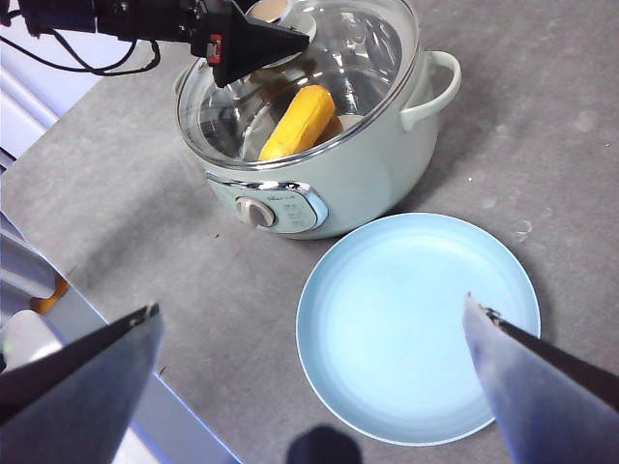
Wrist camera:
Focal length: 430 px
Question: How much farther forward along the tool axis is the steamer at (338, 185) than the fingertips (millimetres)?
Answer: 247 mm

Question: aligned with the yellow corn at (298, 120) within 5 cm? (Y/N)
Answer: Y

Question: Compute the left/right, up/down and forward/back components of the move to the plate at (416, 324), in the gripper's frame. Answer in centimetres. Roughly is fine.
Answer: 9 cm to the right, then 14 cm down, then 21 cm forward

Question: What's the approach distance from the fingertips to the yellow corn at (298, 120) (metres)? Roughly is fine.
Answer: 0.34 m

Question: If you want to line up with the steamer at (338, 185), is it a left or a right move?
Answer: Right

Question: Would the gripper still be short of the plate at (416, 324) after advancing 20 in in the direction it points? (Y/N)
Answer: N

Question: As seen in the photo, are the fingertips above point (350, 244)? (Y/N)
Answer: N

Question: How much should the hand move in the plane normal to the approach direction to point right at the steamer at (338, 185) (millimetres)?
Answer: 19 mm to the right, then 26 mm down

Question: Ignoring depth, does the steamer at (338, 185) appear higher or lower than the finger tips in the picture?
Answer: Higher

